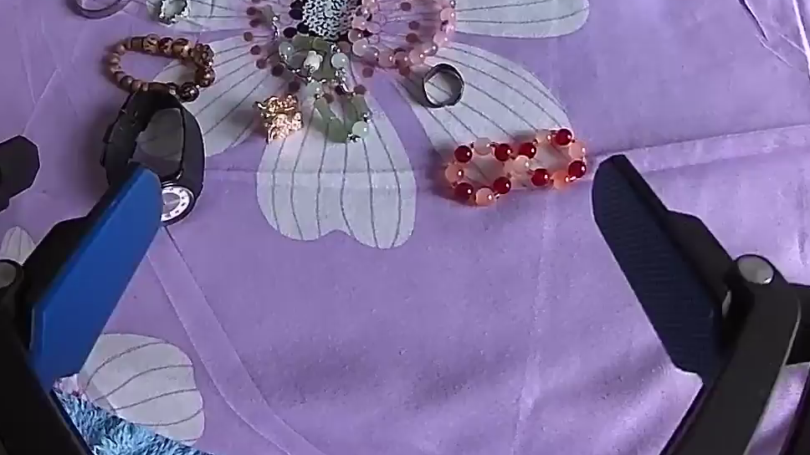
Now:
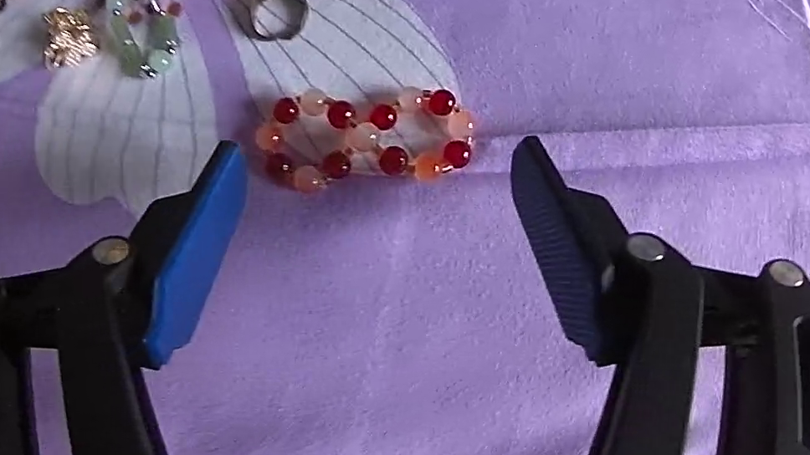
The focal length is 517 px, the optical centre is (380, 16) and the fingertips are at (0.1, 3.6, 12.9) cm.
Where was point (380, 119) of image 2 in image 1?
[526, 152]
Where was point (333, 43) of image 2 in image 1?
[484, 105]
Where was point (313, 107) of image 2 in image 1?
[483, 149]
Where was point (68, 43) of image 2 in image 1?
[283, 123]
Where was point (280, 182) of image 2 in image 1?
[465, 201]
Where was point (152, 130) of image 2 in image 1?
[362, 178]
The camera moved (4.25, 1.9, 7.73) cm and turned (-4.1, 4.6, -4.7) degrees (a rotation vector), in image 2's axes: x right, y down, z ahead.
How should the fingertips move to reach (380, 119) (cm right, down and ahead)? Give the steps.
Same point in image 1: (526, 152)
Lens distortion: too large to triangulate
Depth ≈ 14.8 cm
Right of the camera = (x - centre x) * depth / focal length = (380 - 380) * 14.8 / 517 = 0.0 cm
Down from the camera = (y - centre y) * depth / focal length = (119 - 16) * 14.8 / 517 = 2.9 cm
Offset = (right, down, depth) - fingertips = (0.0, 2.9, 14.8) - (0.1, 3.6, 12.9) = (-0.1, -0.7, 1.9) cm
Is that point where the fingertips would close? no
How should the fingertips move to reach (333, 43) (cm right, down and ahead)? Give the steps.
Same point in image 1: (484, 105)
Lens distortion: small
Corrected for the turn = (484, 105) rotated by (4.1, -4.6, 4.7) degrees = (435, 73)
Shift in x = 435 - 333 = 102 px
Pixels from centre = 435 - 380 = 55 px
Depth = (focal length * move right - pixels from centre * move ahead) / shift = (517 * 4.25 - 55 * 7.73) / 102 = (2197.25 - 425.15) / 102 = 1772.1 / 102 = 17.4 cm
Right of the camera = (x - centre x) * depth / focal length = (333 - 380) * 17.4 / 517 = -1.6 cm
Down from the camera = (y - centre y) * depth / focal length = (43 - 16) * 17.4 / 517 = 0.9 cm
Offset = (right, down, depth) - fingertips = (-1.6, 0.9, 17.4) - (0.1, 3.6, 12.9) = (-1.7, -2.7, 4.5) cm
Is that point where the fingertips would close? no
